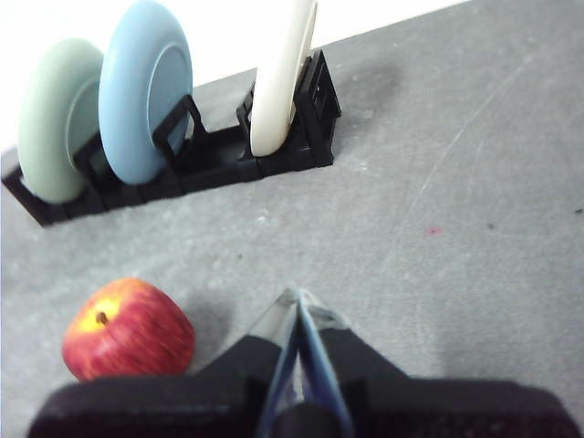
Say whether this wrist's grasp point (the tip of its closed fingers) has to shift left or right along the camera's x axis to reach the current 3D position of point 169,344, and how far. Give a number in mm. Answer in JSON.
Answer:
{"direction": "left", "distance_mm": 79}

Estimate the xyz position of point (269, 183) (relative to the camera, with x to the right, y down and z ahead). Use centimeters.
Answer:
(-3.1, -3.6, 43.2)

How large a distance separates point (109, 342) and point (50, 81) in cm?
30.8

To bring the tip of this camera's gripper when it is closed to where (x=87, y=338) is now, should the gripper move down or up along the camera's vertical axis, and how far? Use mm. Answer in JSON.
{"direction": "down", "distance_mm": 44}

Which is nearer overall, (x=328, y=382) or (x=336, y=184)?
(x=328, y=382)

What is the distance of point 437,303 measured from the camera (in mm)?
251

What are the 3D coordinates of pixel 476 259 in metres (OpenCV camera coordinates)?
(0.114, 0.027, 0.265)

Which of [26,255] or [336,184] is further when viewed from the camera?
[26,255]

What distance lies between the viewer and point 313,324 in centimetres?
10.2

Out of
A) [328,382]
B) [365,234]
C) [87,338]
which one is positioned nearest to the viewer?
[328,382]

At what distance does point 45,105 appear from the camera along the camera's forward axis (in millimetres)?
413

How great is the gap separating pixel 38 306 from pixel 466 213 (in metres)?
0.40

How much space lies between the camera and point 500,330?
224 millimetres

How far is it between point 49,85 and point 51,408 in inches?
17.63

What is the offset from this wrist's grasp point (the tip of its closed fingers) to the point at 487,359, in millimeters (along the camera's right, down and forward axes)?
(98, 48, 81)

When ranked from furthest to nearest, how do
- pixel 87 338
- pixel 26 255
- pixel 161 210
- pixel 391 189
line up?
pixel 26 255
pixel 161 210
pixel 391 189
pixel 87 338

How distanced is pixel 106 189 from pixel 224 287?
0.26 metres

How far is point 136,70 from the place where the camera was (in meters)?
0.38

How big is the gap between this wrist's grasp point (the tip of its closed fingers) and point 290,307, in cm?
2.2

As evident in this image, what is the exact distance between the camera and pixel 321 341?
0.09m

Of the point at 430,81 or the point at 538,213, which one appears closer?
the point at 538,213

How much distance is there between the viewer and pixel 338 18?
70.6cm

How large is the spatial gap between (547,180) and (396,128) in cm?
16.7

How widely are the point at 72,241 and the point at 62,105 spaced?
15.6cm

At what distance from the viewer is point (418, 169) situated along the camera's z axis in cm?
36.1

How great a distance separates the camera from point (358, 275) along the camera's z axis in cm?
29.1

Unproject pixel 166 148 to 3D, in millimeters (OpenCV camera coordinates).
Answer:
(-146, -77, 454)
